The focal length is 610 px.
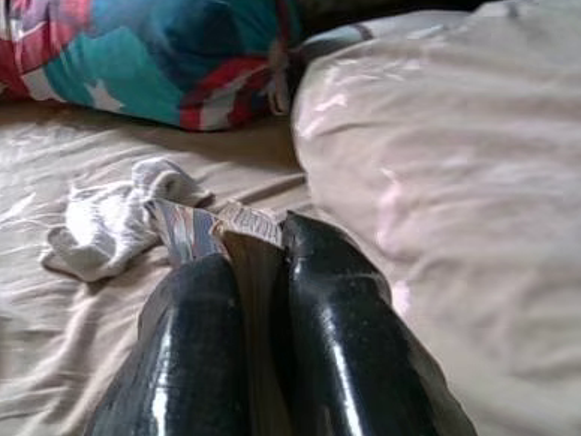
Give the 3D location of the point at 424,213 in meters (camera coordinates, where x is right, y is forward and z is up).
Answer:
(0.092, 0.434, 0.002)

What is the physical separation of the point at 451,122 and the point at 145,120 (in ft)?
1.517

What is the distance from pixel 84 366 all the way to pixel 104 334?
0.120 ft

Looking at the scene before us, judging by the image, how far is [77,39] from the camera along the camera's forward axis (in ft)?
2.483

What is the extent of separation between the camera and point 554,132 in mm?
451

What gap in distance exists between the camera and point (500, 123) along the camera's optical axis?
1.562ft

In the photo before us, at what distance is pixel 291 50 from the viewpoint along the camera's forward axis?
29.71 inches

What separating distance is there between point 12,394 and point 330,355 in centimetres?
48.3

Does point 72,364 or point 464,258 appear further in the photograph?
point 72,364

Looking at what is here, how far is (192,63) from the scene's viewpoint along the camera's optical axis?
68.4 cm

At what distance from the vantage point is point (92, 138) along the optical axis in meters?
0.808

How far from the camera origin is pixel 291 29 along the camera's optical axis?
74.7 cm

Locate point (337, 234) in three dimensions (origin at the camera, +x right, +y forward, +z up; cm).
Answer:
(0.7, 9.1, -0.3)

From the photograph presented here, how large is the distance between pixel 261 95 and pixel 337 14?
0.919 feet

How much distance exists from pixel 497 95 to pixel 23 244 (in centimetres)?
50.5

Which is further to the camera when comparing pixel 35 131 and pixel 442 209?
pixel 35 131

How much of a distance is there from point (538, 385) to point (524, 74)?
299mm

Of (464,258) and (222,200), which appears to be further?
(222,200)

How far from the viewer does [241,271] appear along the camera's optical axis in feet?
0.288

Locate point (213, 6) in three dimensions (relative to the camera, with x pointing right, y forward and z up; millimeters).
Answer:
(-88, 668, 233)

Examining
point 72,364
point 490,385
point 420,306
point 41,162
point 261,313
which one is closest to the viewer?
point 261,313

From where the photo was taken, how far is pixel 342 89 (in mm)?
595

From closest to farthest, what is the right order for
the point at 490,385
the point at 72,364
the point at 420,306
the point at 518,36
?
the point at 490,385 → the point at 420,306 → the point at 72,364 → the point at 518,36
